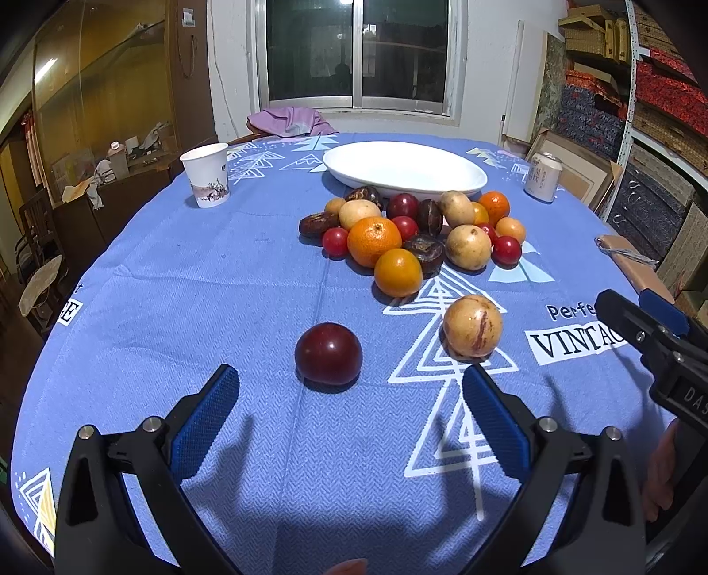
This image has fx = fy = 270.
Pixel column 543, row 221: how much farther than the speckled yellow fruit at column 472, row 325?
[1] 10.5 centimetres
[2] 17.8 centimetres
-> 2
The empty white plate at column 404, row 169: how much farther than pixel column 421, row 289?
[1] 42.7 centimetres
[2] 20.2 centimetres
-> 2
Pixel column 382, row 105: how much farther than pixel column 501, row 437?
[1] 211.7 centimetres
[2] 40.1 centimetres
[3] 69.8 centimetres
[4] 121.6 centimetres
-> 4
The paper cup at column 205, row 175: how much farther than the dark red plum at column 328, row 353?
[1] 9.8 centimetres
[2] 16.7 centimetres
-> 2
